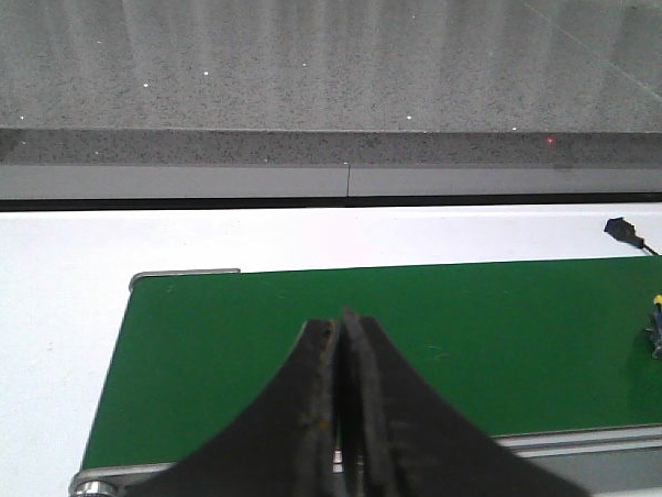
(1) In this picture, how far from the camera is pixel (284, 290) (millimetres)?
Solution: 395 mm
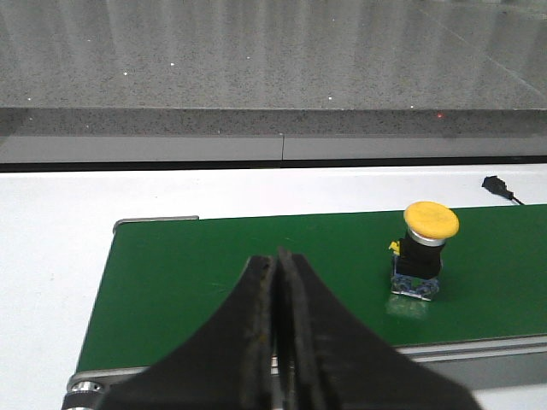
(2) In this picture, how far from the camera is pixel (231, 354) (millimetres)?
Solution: 67 mm
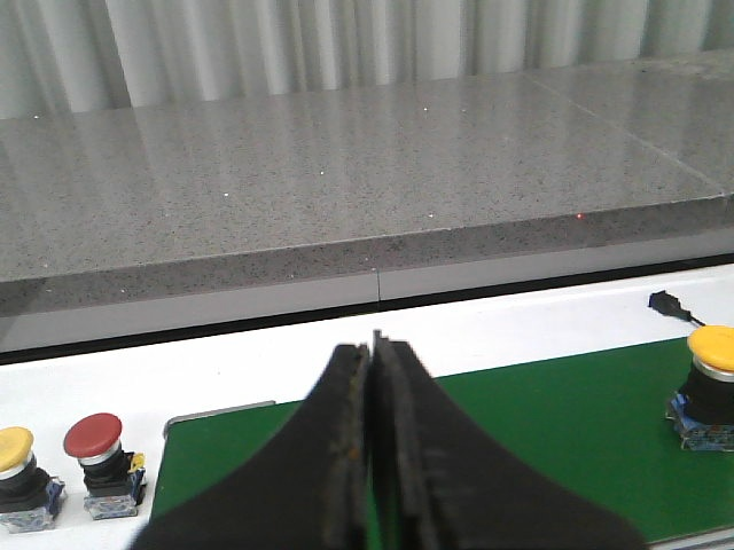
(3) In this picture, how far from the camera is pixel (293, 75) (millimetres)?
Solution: 1112 mm
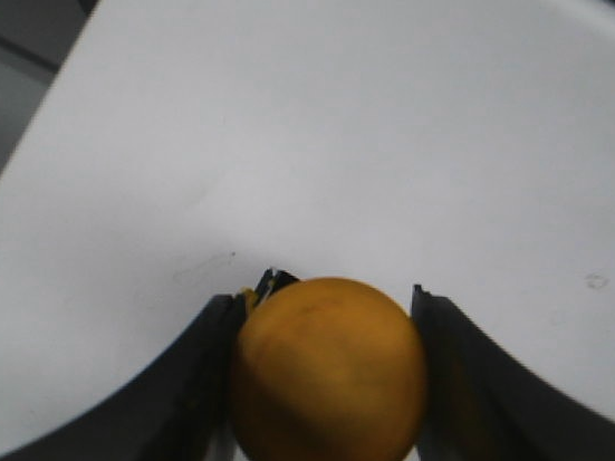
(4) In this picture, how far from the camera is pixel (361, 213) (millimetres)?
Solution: 221 mm
